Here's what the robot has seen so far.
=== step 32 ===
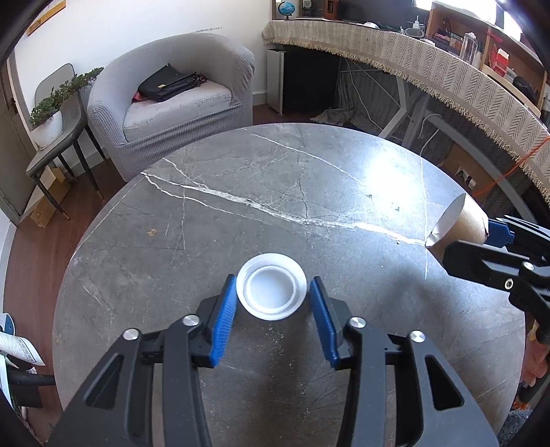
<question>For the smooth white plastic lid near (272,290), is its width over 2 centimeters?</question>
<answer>Yes</answer>
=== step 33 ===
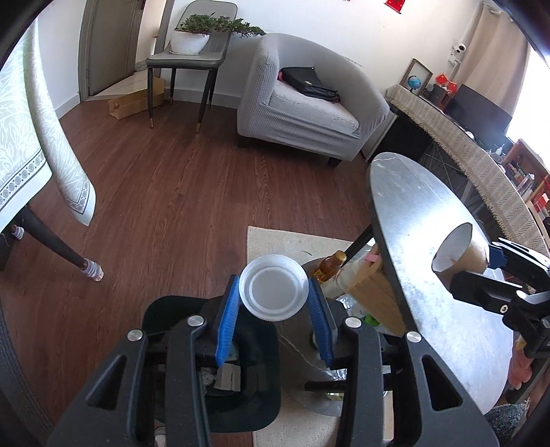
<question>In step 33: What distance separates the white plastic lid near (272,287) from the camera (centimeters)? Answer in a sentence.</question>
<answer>The camera's distance to the white plastic lid near (272,287) comes out to 12 centimeters.</answer>
